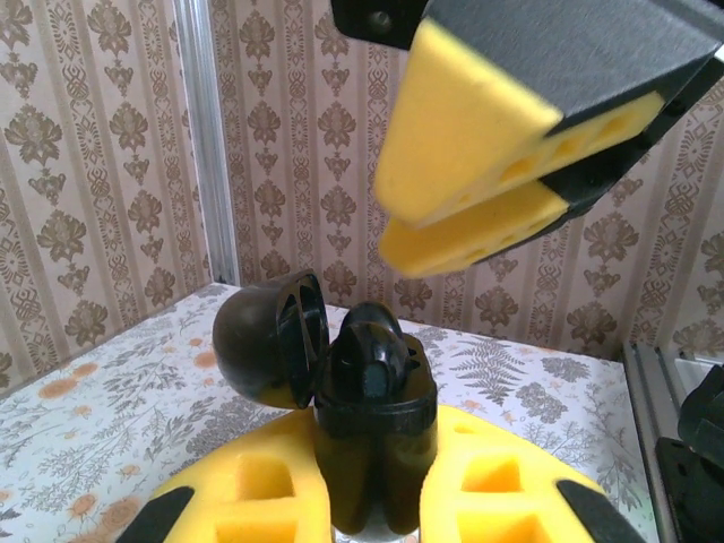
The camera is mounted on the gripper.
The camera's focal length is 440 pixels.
Between the black case at (373,453) and the spot at (255,390), what's the distance (mm)? around 23 mm
Between the spot at (192,355) and the spot at (611,173), what's the distance (mm)? around 593 mm
Between the spot at (203,454) and the spot at (670,325), what's the distance (mm)? around 633 mm
Between the spot at (246,332) and the spot at (611,36), what's the distance (mm)? around 85 mm
What's the range from the camera to the spot at (192,355) (mm)? around 619 mm
which is deeper the black case at (373,453) or the spot at (670,325) the spot at (670,325)
Depth to the spot at (246,332), please. Give it in mm. around 70 mm
